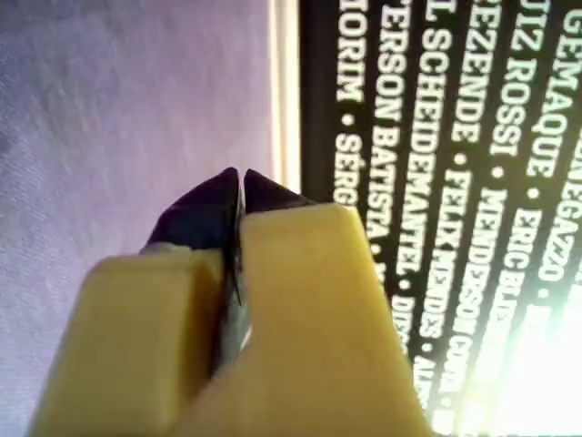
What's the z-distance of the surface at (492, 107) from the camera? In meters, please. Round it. 0.51 meters
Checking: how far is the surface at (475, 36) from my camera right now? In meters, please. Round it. 0.49 meters
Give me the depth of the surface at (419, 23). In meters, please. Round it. 0.50 meters
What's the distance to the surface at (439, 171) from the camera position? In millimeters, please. 568 millimeters
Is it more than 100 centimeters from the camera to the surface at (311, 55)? nope
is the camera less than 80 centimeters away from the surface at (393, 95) yep
